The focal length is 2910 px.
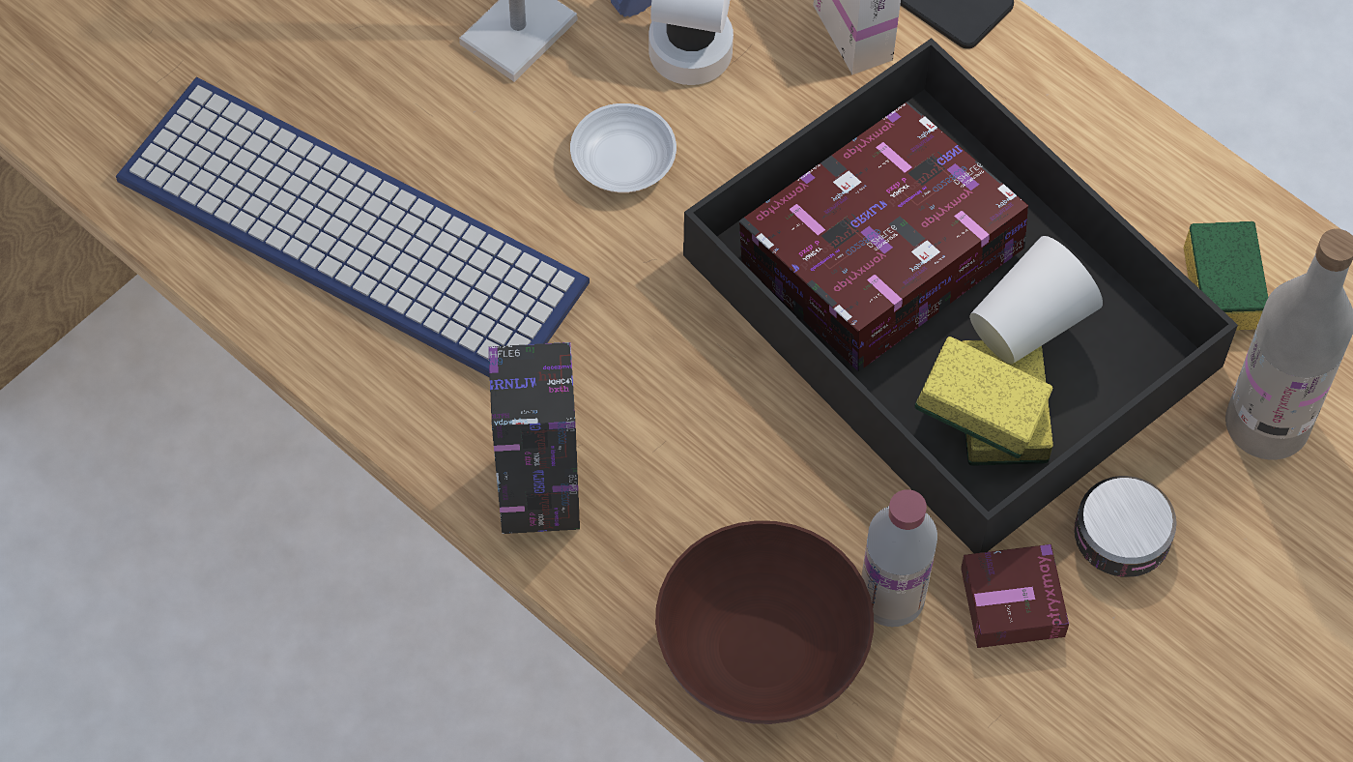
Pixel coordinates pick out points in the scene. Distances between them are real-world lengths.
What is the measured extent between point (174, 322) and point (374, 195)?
3.322 feet

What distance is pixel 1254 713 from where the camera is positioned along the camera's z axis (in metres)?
2.465

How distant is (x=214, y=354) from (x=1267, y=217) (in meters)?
1.449

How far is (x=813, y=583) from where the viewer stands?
249.6cm

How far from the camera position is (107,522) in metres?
3.501

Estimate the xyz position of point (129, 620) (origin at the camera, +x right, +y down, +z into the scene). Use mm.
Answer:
(-646, 282, 3439)

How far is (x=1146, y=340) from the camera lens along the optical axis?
263.7 centimetres

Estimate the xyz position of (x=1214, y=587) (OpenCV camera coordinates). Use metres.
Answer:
(0.465, 0.179, 2.522)

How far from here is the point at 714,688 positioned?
2.457 metres

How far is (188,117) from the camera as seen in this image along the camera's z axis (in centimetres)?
272.7

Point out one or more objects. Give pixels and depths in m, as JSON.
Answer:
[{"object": "bowl", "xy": [764, 622], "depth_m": 2.497}, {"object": "sponge", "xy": [1228, 269], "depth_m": 2.631}]

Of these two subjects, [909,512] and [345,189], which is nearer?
[909,512]

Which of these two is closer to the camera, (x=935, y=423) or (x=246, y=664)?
(x=935, y=423)

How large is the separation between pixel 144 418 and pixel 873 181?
127.1 cm

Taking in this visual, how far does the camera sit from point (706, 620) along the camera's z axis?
2.492m

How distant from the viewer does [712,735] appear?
245.0 cm

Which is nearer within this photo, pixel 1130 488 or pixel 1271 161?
pixel 1130 488

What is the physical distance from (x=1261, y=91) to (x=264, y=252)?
5.421ft
